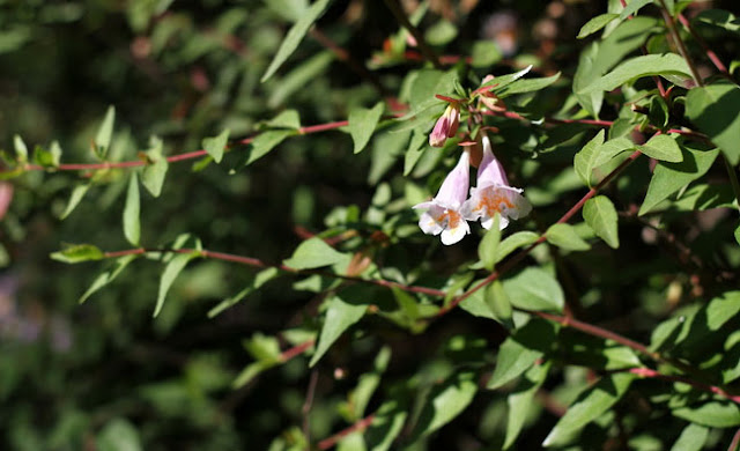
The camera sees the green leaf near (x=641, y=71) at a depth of 262 millimetres.
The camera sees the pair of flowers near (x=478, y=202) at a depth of 304 millimetres.
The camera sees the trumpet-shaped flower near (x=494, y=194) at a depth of 305 millimetres.
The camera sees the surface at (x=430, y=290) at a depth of 336 millimetres.
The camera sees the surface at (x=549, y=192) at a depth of 379 millimetres.
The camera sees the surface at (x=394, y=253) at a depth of 357 millimetres.
